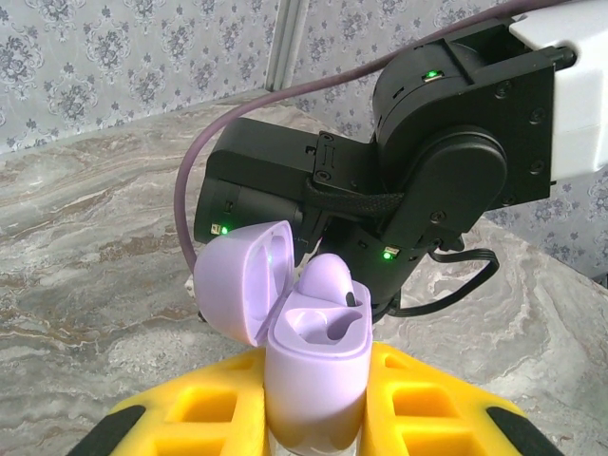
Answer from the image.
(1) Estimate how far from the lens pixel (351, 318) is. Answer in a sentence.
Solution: It's 7.3 centimeters away.
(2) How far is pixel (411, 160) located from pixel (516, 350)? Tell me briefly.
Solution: About 38.3 centimeters.
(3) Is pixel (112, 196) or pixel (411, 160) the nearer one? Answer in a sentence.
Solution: Pixel (411, 160) is closer.
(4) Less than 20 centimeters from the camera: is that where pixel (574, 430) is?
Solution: No.
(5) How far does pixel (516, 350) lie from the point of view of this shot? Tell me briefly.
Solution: Approximately 42.2 centimeters.
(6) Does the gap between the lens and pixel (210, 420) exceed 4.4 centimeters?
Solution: Yes.
